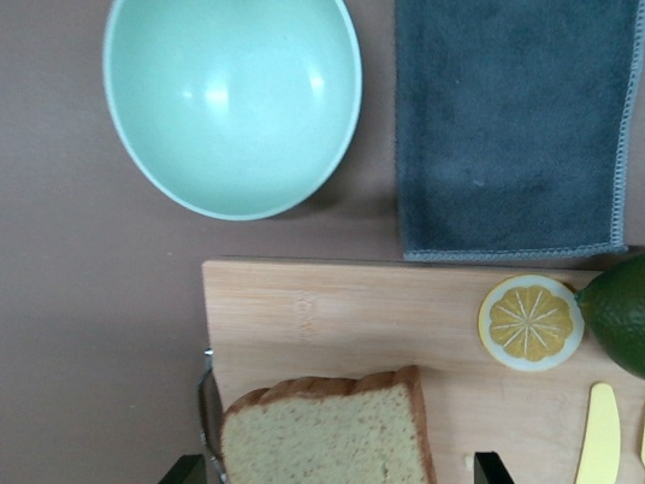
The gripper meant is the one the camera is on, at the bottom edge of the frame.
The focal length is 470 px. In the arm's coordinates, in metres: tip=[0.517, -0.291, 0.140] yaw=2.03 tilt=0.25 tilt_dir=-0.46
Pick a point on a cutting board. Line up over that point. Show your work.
Cutting board: pixel (288, 319)
Going straight down, the gripper lands at: (395, 331)
Error right in the image ≈ -0.069 m
Error up in the image ≈ 0.004 m
Image right, in the arm's axes = (cos(yaw), sin(yaw)) = (cos(2.03), sin(2.03)) = (-0.443, 0.896)
Image up, in the arm's axes = (-sin(yaw), cos(yaw)) = (-0.896, -0.443)
Move = error right · image right + error up · image up = -0.069 · (-0.443, 0.896) + 0.004 · (-0.896, -0.443) = (0.027, -0.064) m
New position = tip + move = (0.517, -0.291) + (0.027, -0.064) = (0.544, -0.355) m
Distance to move = √(0.027² + (-0.064)²) = 0.069 m
Lined up to begin with (within 0.02 m)? 0.069 ≥ 0.02, so no
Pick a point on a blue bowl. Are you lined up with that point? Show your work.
Blue bowl: pixel (234, 95)
Going straight down, the gripper lands at: (395, 331)
Error right in the image ≈ -0.094 m
Error up in the image ≈ 0.139 m
Image right, in the arm's axes = (cos(yaw), sin(yaw)) = (cos(2.03), sin(2.03)) = (-0.443, 0.896)
Image up, in the arm's axes = (-sin(yaw), cos(yaw)) = (-0.896, -0.443)
Move = error right · image right + error up · image up = -0.094 · (-0.443, 0.896) + 0.139 · (-0.896, -0.443) = (-0.083, -0.146) m
New position = tip + move = (0.517, -0.291) + (-0.083, -0.146) = (0.434, -0.437) m
Distance to move = √((-0.083)² + (-0.146)²) = 0.168 m
Lined up (within 0.02 m)? 0.168 ≥ 0.02, so no
